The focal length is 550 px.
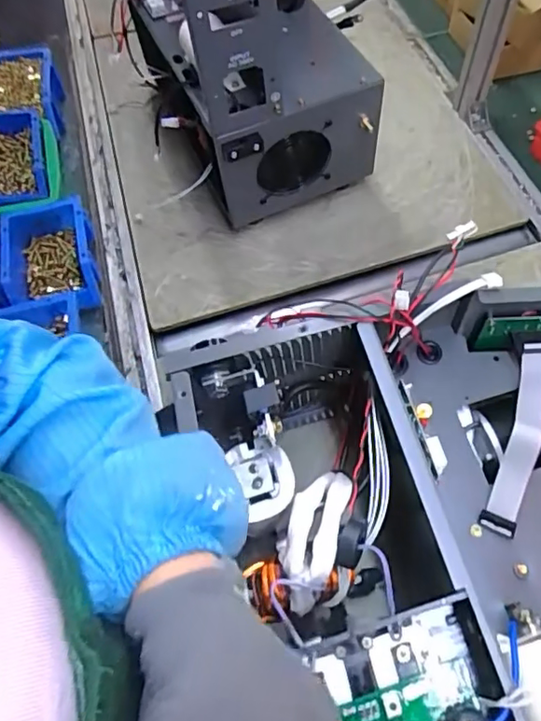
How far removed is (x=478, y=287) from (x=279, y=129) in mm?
345

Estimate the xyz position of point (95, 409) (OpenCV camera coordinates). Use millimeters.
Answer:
(-100, 25, 338)

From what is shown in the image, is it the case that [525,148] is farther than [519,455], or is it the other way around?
[525,148]

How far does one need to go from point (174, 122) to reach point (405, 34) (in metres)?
0.594

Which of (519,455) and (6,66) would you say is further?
(6,66)

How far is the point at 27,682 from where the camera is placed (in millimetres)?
253

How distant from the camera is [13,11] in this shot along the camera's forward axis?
107.0cm

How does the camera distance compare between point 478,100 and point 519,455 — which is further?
point 478,100

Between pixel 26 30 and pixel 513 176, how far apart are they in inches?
39.48

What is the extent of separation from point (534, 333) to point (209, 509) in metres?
0.388

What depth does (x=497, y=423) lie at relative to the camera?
1.740 feet

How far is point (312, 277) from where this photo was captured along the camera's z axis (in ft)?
2.597

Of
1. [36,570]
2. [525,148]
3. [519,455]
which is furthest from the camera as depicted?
[525,148]

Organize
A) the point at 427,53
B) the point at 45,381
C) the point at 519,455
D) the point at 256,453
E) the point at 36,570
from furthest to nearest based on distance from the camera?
the point at 427,53
the point at 256,453
the point at 519,455
the point at 45,381
the point at 36,570

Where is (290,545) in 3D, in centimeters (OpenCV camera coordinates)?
(1.8, 13.9, 45.4)

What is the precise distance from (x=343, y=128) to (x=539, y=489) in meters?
0.503

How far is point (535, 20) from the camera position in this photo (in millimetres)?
864

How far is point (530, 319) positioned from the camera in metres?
0.519

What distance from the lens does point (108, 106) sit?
95.5 cm

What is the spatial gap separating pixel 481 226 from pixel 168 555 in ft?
2.377

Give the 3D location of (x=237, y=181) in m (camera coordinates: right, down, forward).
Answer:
(-0.046, -0.250, 0.736)

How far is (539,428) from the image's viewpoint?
469 mm

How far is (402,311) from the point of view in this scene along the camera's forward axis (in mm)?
482
